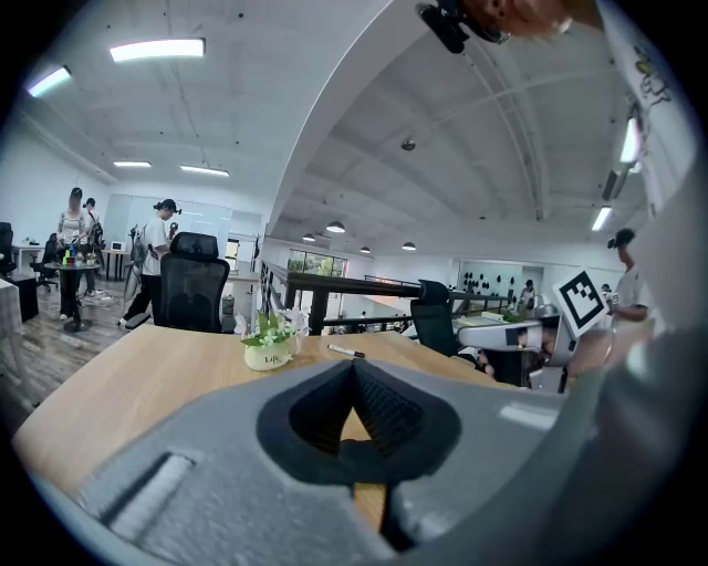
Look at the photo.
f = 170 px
**Question:** Measured from the camera, is pixel (x=414, y=189) farther than pixel (x=278, y=226)? Yes or no?
**Answer:** no

**Question:** Measured from the camera, is pixel (x=238, y=365) farther than pixel (x=202, y=220)? Yes or no?
**Answer:** no

**Question:** Measured from the camera, is pixel (x=428, y=184) farther than pixel (x=232, y=248)? Yes or no?
**Answer:** no

**Question:** what is distance between pixel (x=238, y=365) and pixel (x=414, y=189)
Use cm.
**Answer:** approx. 480 cm

**Question:** What is the depth value of pixel (x=229, y=219) (cm)?
**Answer:** approx. 380 cm

